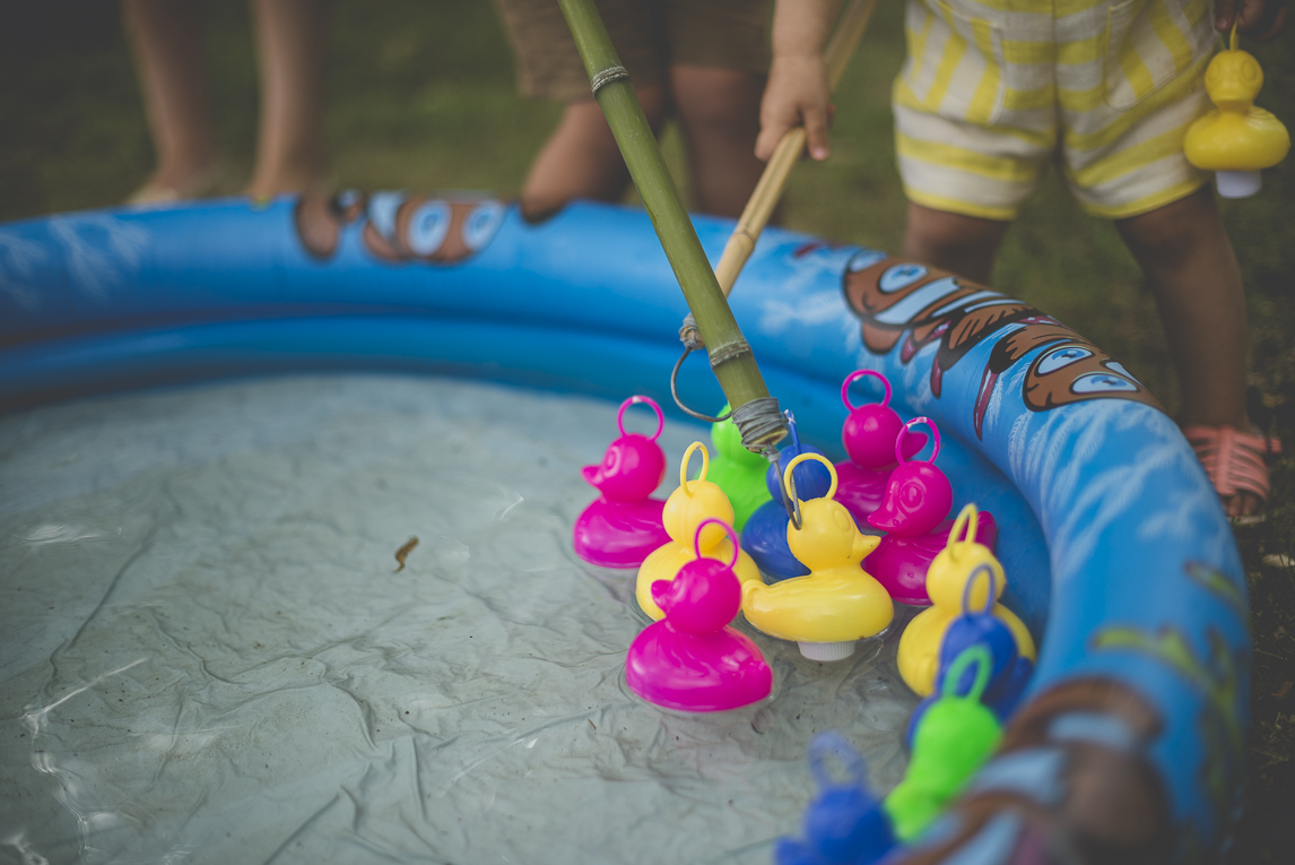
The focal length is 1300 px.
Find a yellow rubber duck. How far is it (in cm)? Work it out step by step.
Position in the image: (825, 586)
Edges: (819, 658), (825, 458)
Apparent span = √((825 − 819)² + (658 − 458)²) = 200 px
Physical span ≈ 14.4 cm
Distance = focal length × physical span ÷ apparent span = 1300 × 14.4 ÷ 200 = 93.6 cm
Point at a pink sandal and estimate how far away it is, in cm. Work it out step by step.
Position in the image: (1233, 458)
Edges: (1184, 427), (1267, 481)
Apparent span = √((1267 − 1184)² + (481 − 427)²) = 99 px
Physical span ≈ 8.4 cm
Distance = focal length × physical span ÷ apparent span = 1300 × 8.4 ÷ 99 = 110.3 cm
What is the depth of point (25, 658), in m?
1.032
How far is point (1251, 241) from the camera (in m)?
1.526
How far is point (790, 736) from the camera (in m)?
0.917
